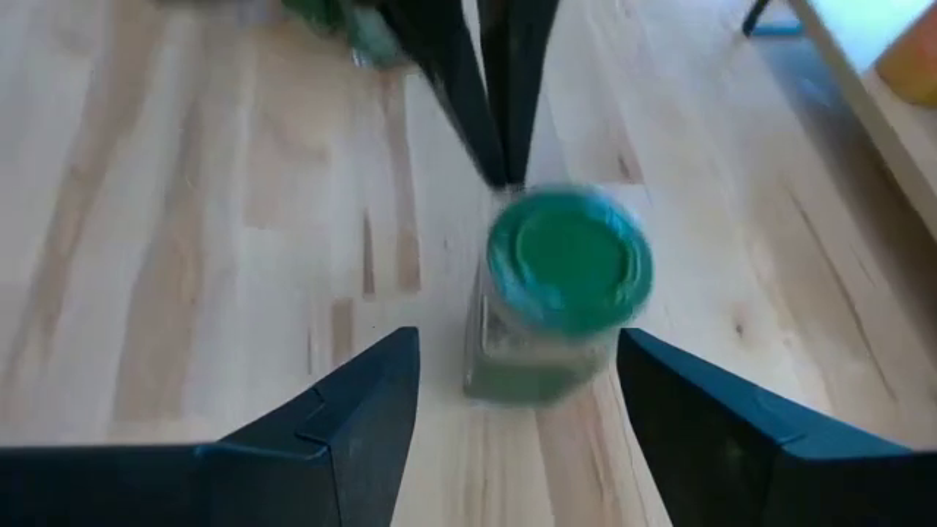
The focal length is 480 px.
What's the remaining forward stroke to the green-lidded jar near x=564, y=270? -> About 17mm.
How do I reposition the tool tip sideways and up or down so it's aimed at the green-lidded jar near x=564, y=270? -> The move is 11mm right and 12mm up.
